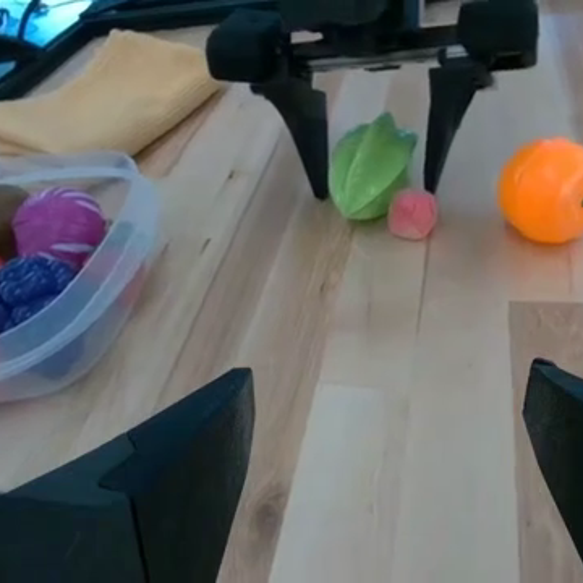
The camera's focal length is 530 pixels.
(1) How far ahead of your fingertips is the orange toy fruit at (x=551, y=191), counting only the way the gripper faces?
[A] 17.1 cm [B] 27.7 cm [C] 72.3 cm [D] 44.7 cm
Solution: A
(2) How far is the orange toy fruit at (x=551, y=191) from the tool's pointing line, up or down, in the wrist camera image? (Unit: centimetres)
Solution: Up 1.5 cm
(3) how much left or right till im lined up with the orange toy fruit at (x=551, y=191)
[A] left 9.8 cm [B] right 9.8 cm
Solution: B
